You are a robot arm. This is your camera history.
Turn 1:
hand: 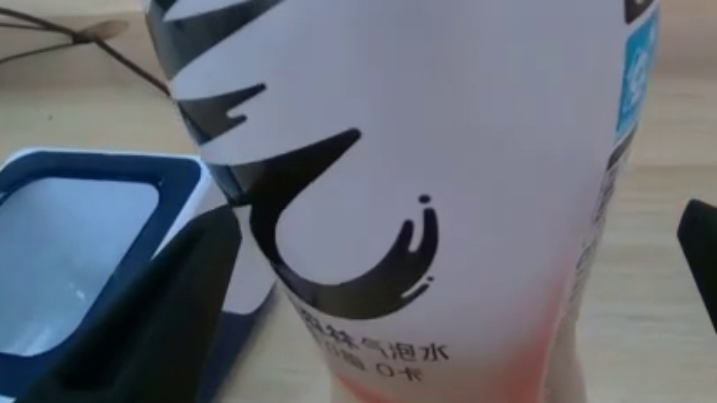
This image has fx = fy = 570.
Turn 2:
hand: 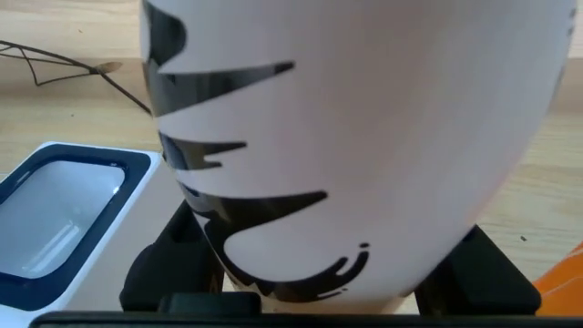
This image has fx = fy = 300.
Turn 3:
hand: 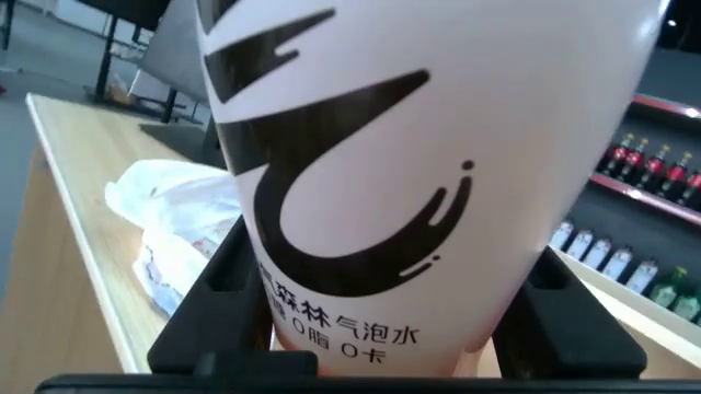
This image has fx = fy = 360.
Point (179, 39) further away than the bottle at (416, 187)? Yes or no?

yes

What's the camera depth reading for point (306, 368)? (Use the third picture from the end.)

199 mm

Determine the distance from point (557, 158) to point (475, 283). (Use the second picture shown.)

227 mm

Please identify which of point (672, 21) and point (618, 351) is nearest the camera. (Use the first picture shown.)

point (618, 351)

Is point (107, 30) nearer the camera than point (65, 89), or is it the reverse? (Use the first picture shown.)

point (65, 89)

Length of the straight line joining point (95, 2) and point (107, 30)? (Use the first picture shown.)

51 mm

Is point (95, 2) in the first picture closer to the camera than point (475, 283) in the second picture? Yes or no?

no

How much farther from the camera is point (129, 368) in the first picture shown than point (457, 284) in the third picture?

20 mm

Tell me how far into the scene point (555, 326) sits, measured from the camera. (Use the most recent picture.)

71 mm

